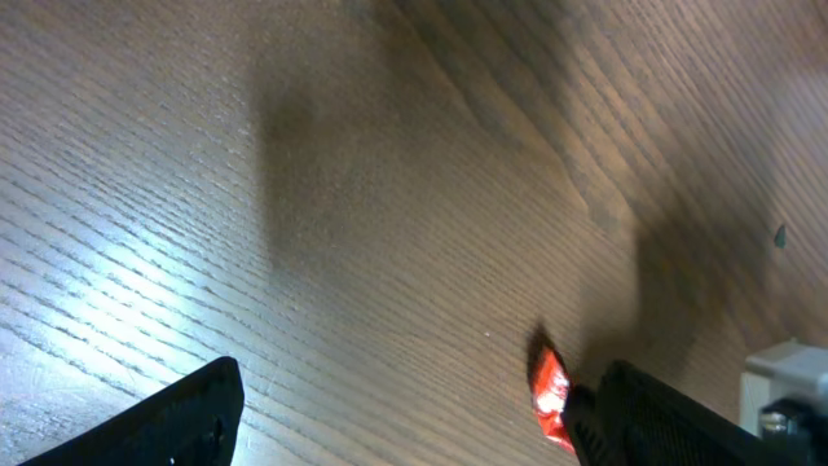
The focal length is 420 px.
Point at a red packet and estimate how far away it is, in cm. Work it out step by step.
Pixel: (550, 382)
Edge pixels: (533, 402), (565, 400)
Apparent size = sqrt((565 - 533)**2 + (402 - 400)**2) = 32 px
Physical size ~ 1.9 cm
Depth = focal length * physical size / apparent size = 420 * 1.9 / 32 = 24.9 cm
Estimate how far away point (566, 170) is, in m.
0.220
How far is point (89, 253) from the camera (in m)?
0.158
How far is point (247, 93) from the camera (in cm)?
16.5
